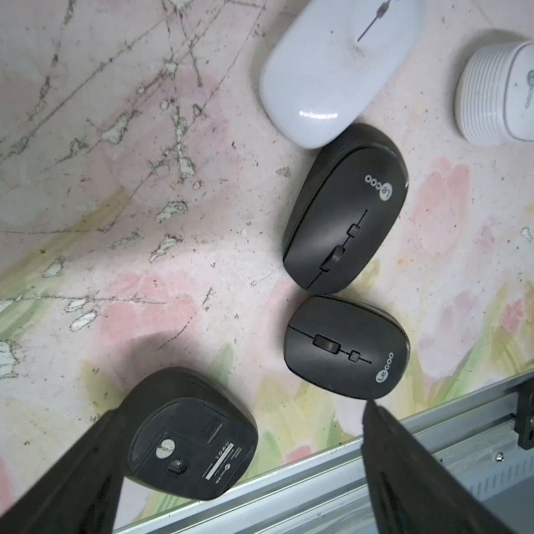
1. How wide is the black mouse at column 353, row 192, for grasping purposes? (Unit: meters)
0.058 meters
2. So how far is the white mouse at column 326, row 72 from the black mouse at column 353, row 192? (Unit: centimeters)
5.9 centimeters
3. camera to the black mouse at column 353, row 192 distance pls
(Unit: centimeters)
16.9 centimeters
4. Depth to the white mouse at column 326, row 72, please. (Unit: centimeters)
15.6 centimeters
